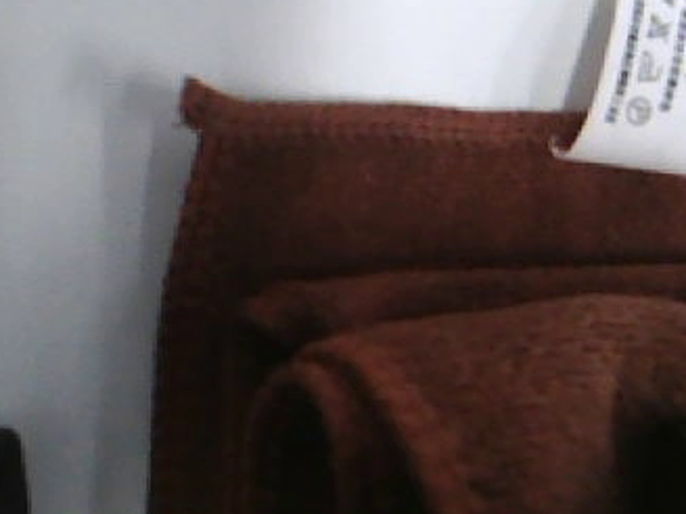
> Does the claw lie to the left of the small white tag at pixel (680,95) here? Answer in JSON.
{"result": true}
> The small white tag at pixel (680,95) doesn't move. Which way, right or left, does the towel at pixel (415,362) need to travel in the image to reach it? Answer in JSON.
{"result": "right"}
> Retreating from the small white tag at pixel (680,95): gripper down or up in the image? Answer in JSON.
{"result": "down"}
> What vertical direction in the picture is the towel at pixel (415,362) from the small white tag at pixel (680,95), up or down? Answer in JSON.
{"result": "down"}
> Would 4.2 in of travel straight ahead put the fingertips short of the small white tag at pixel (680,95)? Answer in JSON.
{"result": false}
